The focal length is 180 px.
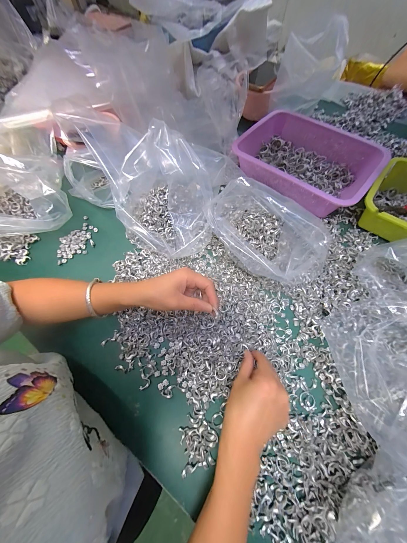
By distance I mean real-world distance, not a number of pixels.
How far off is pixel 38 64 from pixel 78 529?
101.4 cm

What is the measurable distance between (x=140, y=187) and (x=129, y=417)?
423 millimetres

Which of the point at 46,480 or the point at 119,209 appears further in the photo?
the point at 119,209

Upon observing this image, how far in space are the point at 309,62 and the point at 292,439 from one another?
2.376 ft

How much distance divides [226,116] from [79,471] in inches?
24.14

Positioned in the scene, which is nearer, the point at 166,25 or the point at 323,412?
the point at 323,412

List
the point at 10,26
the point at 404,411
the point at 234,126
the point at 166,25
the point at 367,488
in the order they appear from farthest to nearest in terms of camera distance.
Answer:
the point at 10,26 → the point at 166,25 → the point at 234,126 → the point at 404,411 → the point at 367,488

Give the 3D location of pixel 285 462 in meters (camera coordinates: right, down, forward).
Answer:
(0.115, 0.268, 0.260)

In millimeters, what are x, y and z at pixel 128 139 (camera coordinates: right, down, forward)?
(-171, -300, 420)

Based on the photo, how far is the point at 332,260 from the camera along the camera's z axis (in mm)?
383

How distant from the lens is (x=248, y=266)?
351mm

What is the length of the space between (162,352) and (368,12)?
6.500 ft

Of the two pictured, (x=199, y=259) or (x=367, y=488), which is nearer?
(x=367, y=488)

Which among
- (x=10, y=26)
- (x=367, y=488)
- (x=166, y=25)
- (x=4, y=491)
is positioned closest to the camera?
(x=4, y=491)

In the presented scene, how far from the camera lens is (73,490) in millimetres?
151

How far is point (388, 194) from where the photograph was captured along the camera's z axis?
0.432 metres

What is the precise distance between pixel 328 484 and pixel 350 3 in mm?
2054

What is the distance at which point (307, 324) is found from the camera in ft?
1.100

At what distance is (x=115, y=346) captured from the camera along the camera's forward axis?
1.093 ft

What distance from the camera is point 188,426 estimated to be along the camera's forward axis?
281 mm

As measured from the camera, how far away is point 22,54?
65.0cm

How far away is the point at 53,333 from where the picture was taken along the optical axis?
1.123 feet

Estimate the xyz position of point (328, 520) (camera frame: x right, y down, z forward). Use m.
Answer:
(0.153, 0.306, 0.227)
